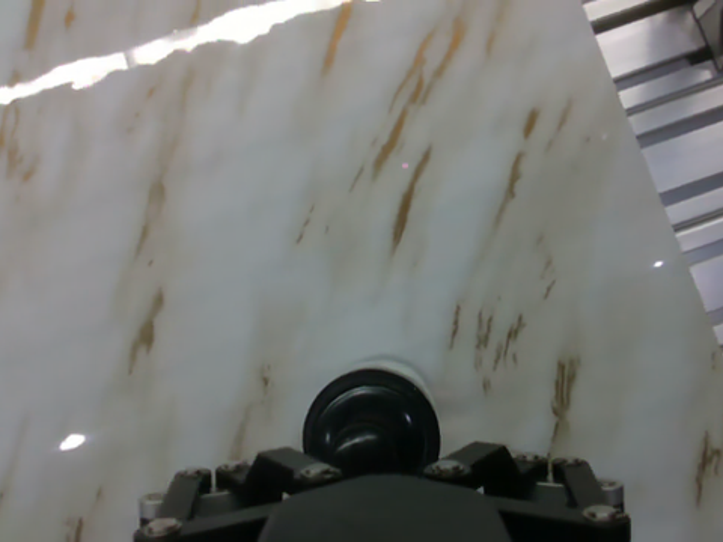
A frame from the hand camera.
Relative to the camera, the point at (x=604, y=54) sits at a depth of 0.433 metres.
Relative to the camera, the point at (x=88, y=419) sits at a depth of 0.441 metres.
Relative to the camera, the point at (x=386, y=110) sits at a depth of 0.440 metres.
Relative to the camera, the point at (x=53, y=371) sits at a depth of 0.445 metres.
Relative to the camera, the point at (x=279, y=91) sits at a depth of 0.446 metres.
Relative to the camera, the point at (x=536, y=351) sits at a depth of 0.422 metres.
